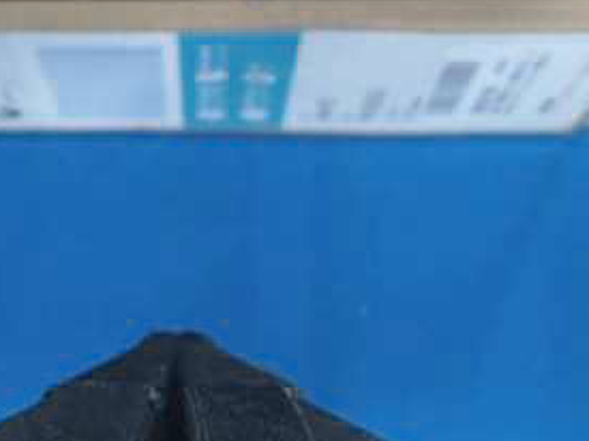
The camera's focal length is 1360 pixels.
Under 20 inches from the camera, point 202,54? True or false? true
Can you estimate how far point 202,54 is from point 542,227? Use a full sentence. Point 542,227 and point 202,54 sit about 3.9 inches from each other.
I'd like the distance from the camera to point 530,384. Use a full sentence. From the lens, point 530,384 is about 11.9 inches away.
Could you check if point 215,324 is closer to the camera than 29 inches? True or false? true
